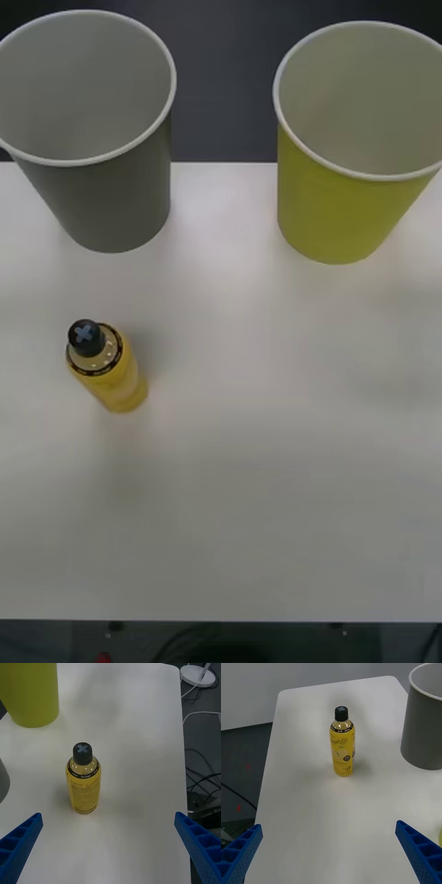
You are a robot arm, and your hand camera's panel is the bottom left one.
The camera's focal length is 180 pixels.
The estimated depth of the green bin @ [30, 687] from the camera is 446 mm.
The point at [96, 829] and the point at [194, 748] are 1491 mm apart.
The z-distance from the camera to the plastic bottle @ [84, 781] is 303 mm.
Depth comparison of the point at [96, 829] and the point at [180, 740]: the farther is the point at [180, 740].
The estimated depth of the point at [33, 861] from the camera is 372 mm.
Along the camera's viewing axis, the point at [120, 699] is 692 mm out.
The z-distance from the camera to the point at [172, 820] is 449 mm.
